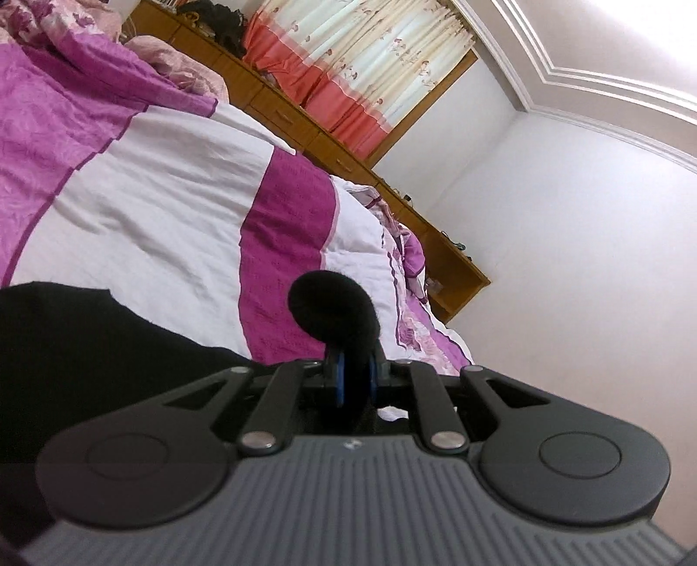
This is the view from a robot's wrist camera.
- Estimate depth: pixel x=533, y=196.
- 2411 mm.
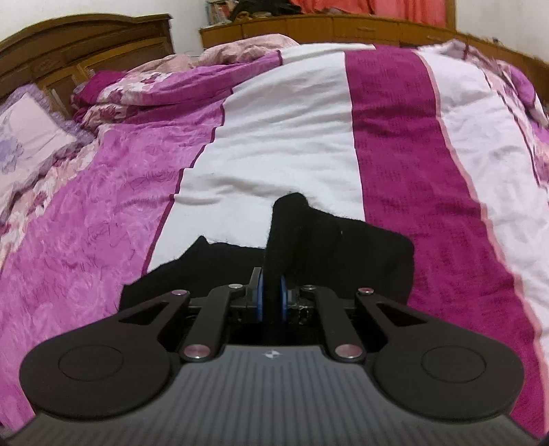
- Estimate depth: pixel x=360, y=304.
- 80 mm.
